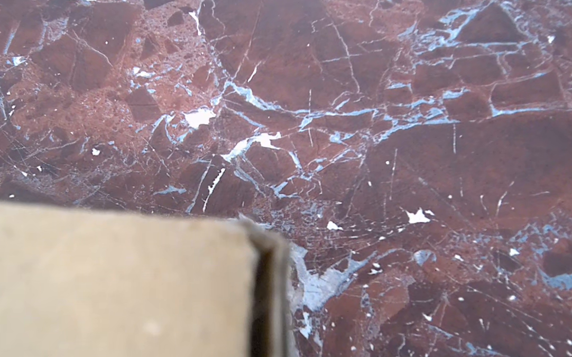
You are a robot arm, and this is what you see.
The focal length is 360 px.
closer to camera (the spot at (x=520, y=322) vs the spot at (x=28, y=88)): the spot at (x=520, y=322)
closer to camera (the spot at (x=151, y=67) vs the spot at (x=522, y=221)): the spot at (x=522, y=221)
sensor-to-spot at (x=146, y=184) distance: 23.2 centimetres
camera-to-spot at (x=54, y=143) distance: 24.5 centimetres
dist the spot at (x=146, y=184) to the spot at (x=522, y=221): 23.0 centimetres
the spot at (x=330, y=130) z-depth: 25.5 centimetres
